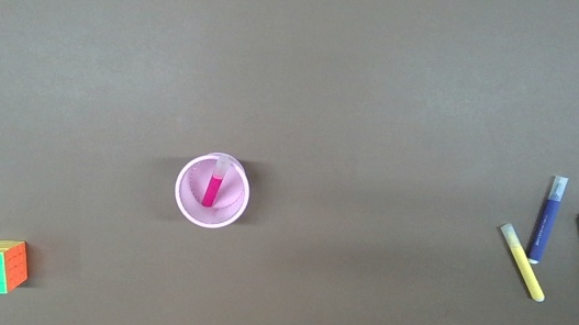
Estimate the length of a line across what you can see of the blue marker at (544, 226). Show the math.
Real size ~ 13.1 cm
Edges: (531, 263), (562, 177)
Size in the image = sqrt((562 - 531)**2 + (263 - 177)**2) = 91 px
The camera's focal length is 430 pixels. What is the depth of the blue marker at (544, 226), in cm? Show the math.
Distance from the camera = focal length * real size / size in the image = 430 * 13.1 / 91 = 61.9 cm
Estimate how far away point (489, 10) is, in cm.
57.2
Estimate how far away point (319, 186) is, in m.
0.617
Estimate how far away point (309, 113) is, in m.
0.598
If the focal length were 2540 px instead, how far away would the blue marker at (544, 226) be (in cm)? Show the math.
Distance from the camera = focal length * real size / size in the image = 2540 * 13.1 / 91 = 365.6 cm
